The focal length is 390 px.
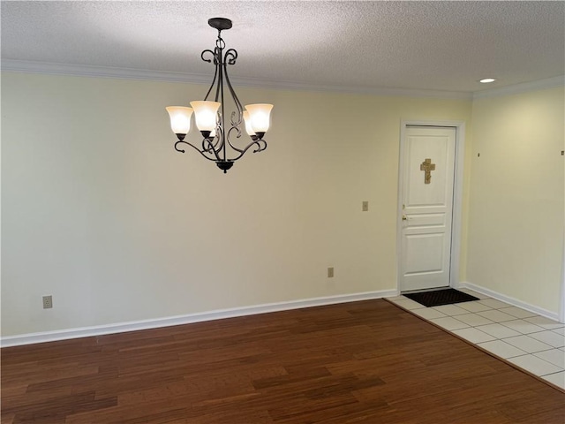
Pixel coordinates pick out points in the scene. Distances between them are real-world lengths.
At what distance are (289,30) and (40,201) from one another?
2.57 meters

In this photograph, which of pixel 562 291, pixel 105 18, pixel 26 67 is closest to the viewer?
pixel 105 18

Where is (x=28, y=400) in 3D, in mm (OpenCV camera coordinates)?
(-1716, 1274, 2643)

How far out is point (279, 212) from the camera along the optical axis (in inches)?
163

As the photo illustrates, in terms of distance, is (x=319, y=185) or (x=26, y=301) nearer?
(x=26, y=301)

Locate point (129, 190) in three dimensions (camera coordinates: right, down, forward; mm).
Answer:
(-1423, -201, 3631)

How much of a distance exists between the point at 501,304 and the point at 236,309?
2983 millimetres

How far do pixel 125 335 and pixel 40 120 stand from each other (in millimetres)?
2045

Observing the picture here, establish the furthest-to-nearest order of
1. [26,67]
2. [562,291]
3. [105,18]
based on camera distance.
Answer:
[562,291] > [26,67] > [105,18]

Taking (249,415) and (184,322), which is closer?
(249,415)

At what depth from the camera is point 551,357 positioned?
3.20m

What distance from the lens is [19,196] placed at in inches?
131

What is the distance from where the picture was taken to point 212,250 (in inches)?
155

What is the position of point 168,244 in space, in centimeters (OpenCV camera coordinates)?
(-111, 31, 379)

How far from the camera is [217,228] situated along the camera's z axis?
3936 mm

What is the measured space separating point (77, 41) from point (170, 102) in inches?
40.9

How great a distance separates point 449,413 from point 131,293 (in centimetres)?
284

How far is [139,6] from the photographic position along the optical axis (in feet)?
6.86

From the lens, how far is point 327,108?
166 inches

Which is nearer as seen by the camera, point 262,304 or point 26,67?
point 26,67

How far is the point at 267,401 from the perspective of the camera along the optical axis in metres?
2.64

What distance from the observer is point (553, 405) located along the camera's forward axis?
8.47 ft

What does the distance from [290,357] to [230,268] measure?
1.17m
